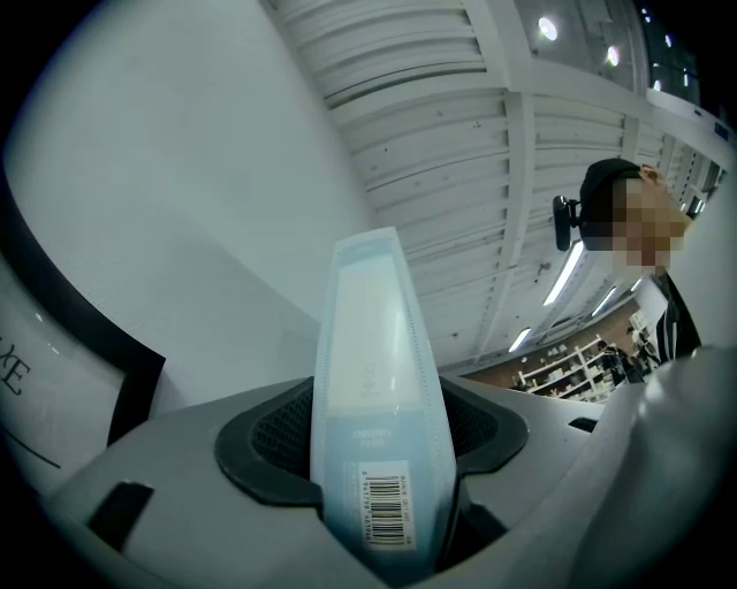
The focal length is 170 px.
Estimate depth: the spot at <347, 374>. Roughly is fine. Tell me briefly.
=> Roughly 3 inches.
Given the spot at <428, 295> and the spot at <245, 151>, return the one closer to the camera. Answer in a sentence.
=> The spot at <245, 151> is in front.
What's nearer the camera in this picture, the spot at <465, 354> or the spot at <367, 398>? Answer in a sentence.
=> The spot at <367, 398> is nearer the lens.
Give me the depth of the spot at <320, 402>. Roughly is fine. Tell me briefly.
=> About 3 inches from the camera.
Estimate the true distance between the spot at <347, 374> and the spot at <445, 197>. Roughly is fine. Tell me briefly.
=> roughly 64 inches
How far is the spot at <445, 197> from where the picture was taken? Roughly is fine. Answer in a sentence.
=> I'd say 51 inches.
